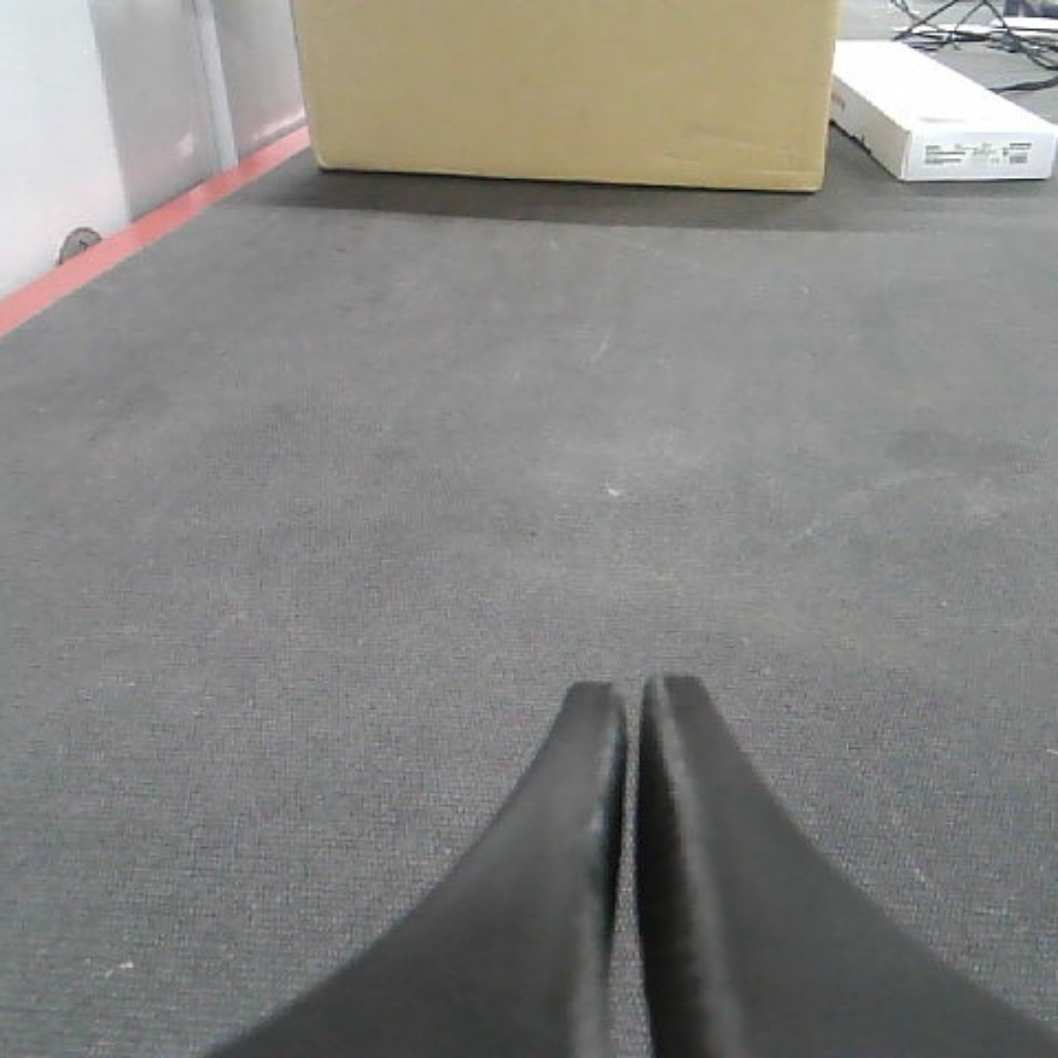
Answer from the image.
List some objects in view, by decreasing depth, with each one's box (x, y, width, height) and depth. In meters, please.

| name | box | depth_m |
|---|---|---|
| white box | [831, 40, 227, 141] | 1.023 |
| cardboard box | [293, 0, 547, 190] | 0.920 |

